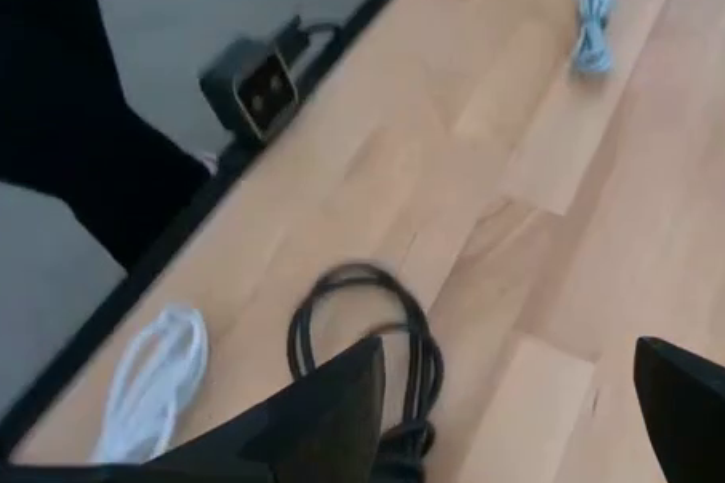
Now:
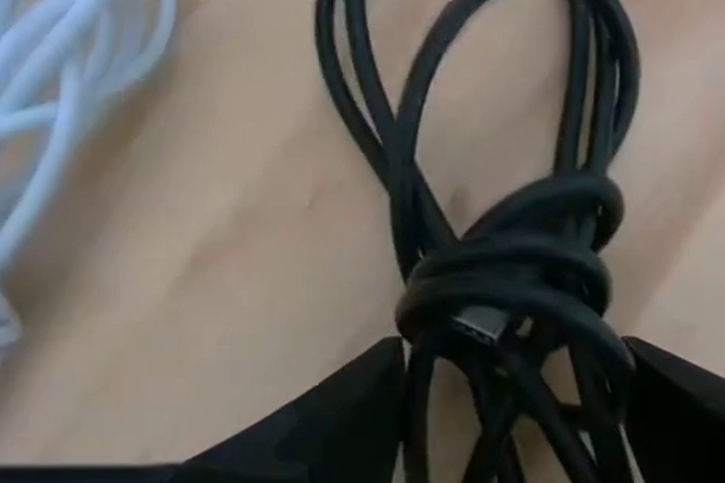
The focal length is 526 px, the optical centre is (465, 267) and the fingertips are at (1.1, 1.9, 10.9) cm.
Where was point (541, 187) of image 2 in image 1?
[398, 429]
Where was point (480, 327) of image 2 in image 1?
out of view
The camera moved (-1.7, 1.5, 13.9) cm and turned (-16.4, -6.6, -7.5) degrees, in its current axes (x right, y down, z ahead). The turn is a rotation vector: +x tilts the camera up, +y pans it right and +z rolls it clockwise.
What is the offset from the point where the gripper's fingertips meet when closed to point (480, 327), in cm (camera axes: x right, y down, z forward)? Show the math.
Match in image 1: out of view, so can't triangulate
Depth by eye ~ 9.1 cm
Right of the camera = (x - centre x) * depth / focal length = (480 - 465) * 9.1 / 526 = 0.3 cm
Down from the camera = (y - centre y) * depth / focal length = (327 - 267) * 9.1 / 526 = 1.0 cm
Offset = (right, down, depth) - fingertips = (0.3, 1.0, 9.1) - (1.1, 1.9, 10.9) = (-0.8, -0.9, -1.8) cm
Would the fingertips close on that exact spot? maybe
